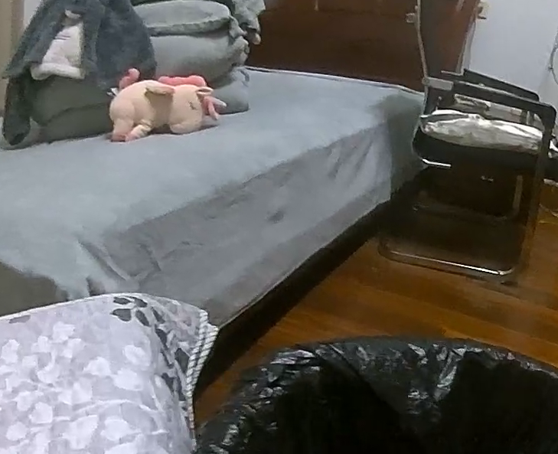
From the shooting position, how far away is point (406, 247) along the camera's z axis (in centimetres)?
158.3

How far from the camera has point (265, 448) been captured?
247 mm

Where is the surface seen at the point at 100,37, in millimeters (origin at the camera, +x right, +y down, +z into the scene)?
(-554, -580, 1255)

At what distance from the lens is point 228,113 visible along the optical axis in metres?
1.450

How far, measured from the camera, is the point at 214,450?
0.229 m

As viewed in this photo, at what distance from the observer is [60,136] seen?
1370 mm

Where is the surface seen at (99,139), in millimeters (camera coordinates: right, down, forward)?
(-515, -265, 1254)

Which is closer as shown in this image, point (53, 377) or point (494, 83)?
point (53, 377)

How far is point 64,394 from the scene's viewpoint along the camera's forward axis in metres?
0.308

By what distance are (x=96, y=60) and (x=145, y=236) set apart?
2.593ft

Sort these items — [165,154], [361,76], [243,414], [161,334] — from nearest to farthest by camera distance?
[243,414]
[161,334]
[165,154]
[361,76]

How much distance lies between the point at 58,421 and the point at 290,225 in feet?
2.875

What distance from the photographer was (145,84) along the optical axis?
1196mm

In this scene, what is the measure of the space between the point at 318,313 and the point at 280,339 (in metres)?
0.154

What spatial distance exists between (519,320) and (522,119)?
647mm

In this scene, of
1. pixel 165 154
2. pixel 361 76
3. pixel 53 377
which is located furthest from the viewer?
pixel 361 76

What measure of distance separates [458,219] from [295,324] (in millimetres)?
959

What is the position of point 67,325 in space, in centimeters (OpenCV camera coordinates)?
(-19.1, 7.4, 38.3)

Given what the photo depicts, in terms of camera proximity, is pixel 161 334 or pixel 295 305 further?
pixel 295 305

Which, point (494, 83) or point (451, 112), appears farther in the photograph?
point (494, 83)

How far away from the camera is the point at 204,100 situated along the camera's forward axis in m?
1.223

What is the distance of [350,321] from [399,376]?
94.9 cm

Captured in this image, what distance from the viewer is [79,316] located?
393mm
